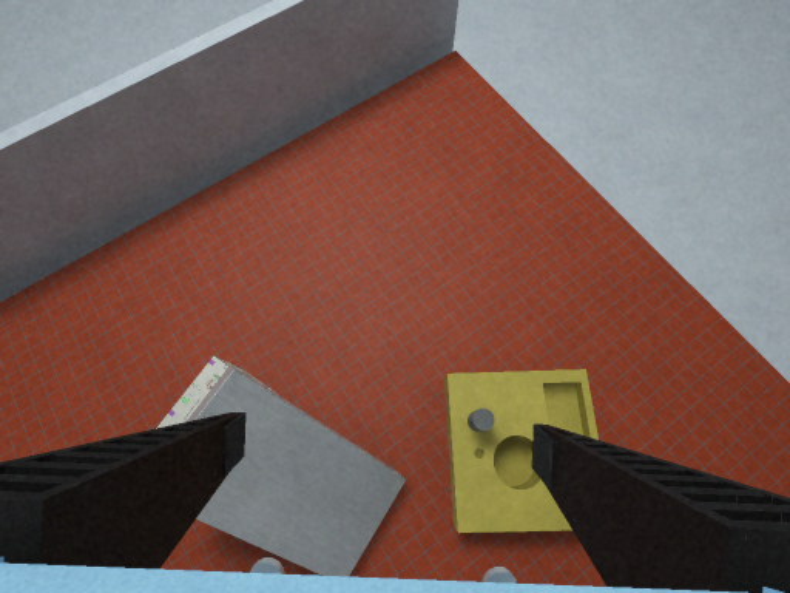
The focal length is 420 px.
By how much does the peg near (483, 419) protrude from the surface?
4 cm
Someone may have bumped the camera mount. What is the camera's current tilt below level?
71 deg
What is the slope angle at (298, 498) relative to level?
37 deg
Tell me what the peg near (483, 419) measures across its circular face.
2 cm
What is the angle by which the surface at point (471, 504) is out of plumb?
90 deg
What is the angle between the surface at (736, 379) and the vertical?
90 deg
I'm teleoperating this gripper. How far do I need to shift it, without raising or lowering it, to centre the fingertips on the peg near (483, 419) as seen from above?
8 cm
